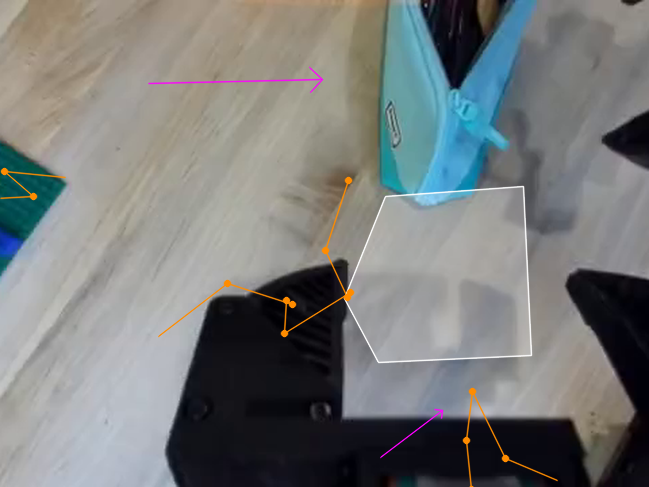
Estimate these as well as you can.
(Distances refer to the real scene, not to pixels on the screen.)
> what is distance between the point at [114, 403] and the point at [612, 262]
41.2cm
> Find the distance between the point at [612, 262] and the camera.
39.1cm
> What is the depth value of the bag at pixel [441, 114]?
32.0cm
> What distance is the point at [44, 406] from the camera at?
39.1cm
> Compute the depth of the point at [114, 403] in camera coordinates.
38.9cm
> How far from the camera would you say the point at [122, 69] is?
43.0cm
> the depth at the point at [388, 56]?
37.4cm
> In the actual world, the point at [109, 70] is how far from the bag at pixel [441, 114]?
28.8cm
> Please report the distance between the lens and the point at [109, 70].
43.0cm
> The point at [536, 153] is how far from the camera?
40.6cm
